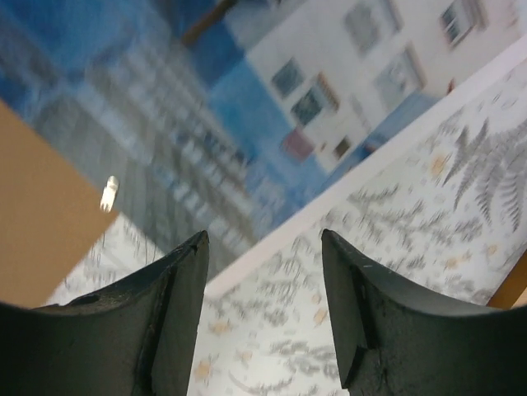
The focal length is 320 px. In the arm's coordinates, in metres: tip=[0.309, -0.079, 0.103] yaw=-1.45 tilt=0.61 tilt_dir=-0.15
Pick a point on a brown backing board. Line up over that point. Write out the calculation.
Brown backing board: at (52, 219)
Spot straight below the gripper: (240, 190)
Error right in the image: about -0.132 m
Error up in the image: about -0.015 m
Image right, in the arm's axes = (cos(yaw), sin(yaw)) = (cos(-1.45), sin(-1.45)) = (0.121, -0.993)
Image up, in the arm's axes = (-sin(yaw), cos(yaw)) = (0.993, 0.121)
Move = error right * image right + error up * image up = -0.132 * (0.121, -0.993) + (-0.015) * (0.993, 0.121) = (-0.031, 0.129) m
Target = tip + move = (0.309, -0.079) + (-0.031, 0.129) = (0.278, 0.050) m
Length of the move = sqrt((-0.031)^2 + 0.129^2) = 0.133 m
Lined up before moving (within 0.02 m)? 0.133 >= 0.02, so no
